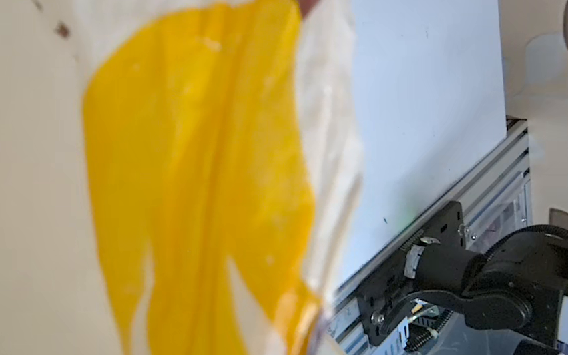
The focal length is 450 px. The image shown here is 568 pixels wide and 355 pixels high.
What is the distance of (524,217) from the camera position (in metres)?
0.752

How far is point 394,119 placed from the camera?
1.607ft

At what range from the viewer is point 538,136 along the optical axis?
2.391 ft

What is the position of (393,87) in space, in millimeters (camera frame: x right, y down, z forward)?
(106, -86, 484)

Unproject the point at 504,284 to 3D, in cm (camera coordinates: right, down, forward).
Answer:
(18.3, 8.6, 42.3)

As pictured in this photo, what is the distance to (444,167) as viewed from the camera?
0.572 meters

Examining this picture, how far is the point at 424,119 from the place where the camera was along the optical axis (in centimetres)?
53.2

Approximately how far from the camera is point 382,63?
0.467 m

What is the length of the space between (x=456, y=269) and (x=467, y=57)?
247 millimetres

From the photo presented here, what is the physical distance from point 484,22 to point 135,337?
620 millimetres

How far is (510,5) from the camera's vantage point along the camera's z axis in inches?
26.70

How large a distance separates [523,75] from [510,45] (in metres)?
0.044

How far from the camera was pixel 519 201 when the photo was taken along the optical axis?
2.412 ft

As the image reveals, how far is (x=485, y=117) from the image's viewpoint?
63.0cm

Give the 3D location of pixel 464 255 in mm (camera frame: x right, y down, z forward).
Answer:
(174, 73, 486)
